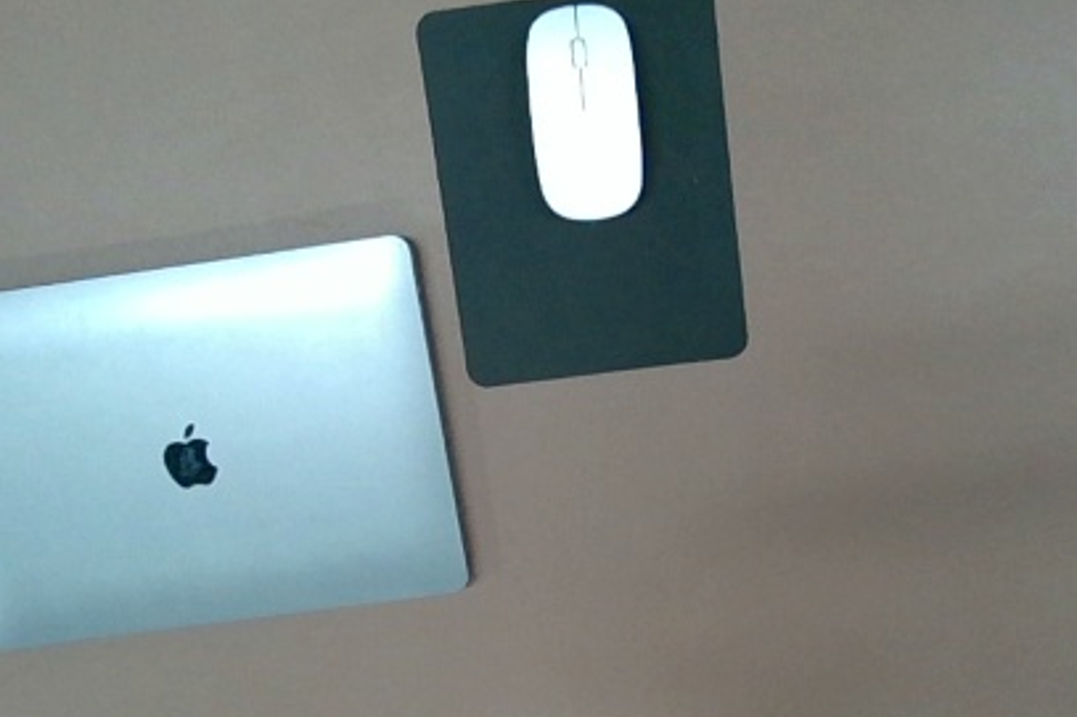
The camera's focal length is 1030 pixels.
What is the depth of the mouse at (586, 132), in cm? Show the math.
Real span ≈ 11.2 cm
Edge pixels: (574, 7), (595, 220)
Span in pixels = √((595 − 574)² + (220 − 7)²) = 214 px
Depth = focal length × real span / span in pixels = 1030 × 11.2 / 214 = 53.9 cm
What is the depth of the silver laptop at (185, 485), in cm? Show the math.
Real span ≈ 21.2 cm
Edge pixels: (154, 270), (206, 623)
Span in pixels = √((206 − 154)² + (623 − 270)²) = 357 px
Depth = focal length × real span / span in pixels = 1030 × 21.2 / 357 = 61.2 cm
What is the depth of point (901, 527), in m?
0.62
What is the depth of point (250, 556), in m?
0.62
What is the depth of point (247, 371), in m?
0.59
